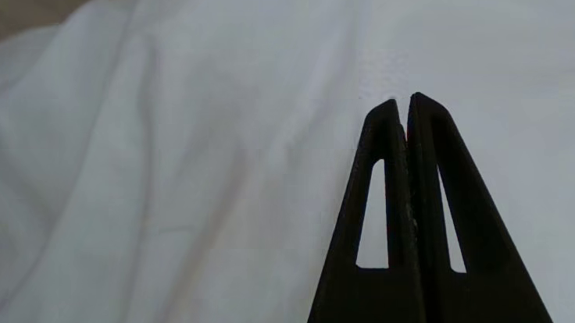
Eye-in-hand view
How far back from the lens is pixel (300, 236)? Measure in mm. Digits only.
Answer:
276
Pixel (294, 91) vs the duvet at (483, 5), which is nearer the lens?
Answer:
pixel (294, 91)
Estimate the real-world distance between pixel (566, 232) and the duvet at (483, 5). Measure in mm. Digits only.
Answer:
181
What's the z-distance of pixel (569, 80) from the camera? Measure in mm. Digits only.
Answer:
356
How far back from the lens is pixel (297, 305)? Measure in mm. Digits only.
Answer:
272
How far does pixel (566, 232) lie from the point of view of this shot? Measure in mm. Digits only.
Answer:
307
